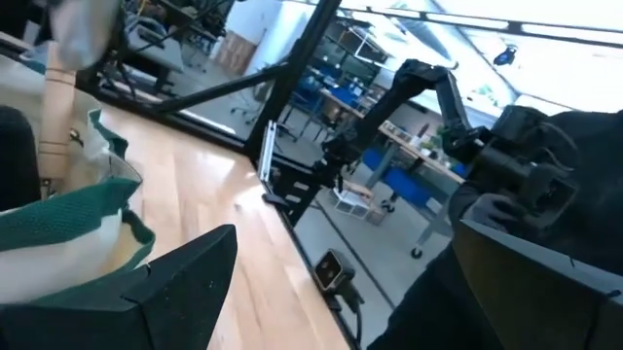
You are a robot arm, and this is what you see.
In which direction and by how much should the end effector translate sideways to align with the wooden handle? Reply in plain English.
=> Roughly 7 inches left for the wooden handle.
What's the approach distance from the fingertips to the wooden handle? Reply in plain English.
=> The wooden handle is 5 inches ahead.
